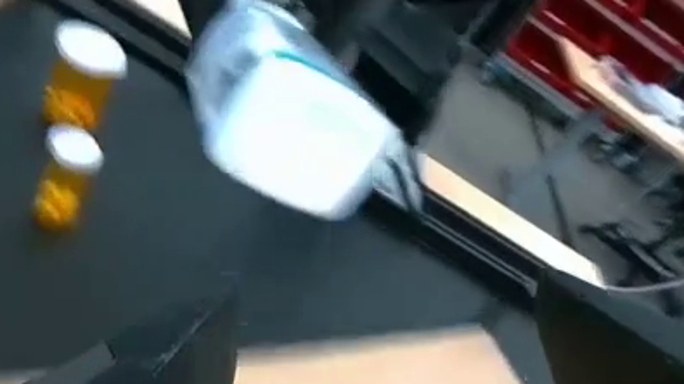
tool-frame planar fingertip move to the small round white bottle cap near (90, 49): 182 mm left, 14 mm up.
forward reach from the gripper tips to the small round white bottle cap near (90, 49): 308 mm.
